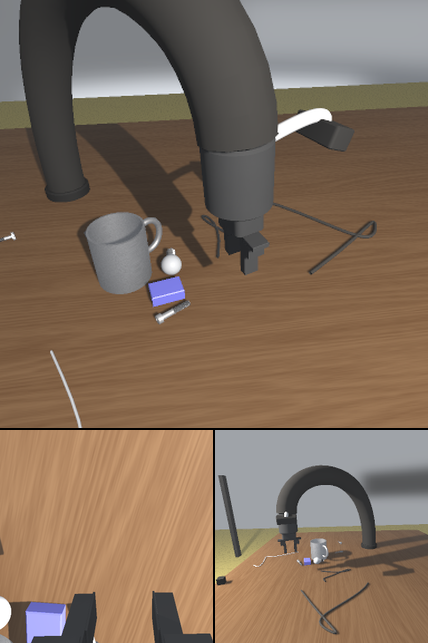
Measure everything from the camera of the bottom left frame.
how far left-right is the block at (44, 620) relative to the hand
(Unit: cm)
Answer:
left 7.0
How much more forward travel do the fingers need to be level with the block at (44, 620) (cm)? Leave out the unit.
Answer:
7.3
